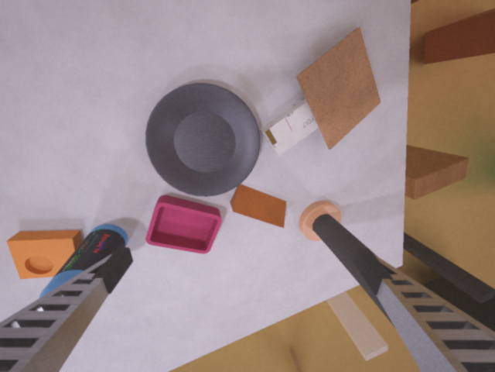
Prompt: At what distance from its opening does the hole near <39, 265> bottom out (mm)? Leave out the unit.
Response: 9

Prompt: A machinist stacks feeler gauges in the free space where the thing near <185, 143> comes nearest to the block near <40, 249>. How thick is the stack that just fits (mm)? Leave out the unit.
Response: 167

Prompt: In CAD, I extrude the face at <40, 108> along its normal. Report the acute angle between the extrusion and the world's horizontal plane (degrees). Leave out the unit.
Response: 90

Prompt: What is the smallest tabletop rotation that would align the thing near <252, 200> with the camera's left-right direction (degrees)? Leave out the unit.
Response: 26

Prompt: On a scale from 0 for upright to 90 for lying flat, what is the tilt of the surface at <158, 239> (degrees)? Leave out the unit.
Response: 1

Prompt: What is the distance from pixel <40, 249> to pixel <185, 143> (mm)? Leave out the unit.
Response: 273

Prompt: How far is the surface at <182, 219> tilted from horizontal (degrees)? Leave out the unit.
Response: 0

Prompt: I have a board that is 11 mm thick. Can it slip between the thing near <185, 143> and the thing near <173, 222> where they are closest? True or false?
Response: true

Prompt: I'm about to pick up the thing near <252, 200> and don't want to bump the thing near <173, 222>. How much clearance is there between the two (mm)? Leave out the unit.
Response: 24

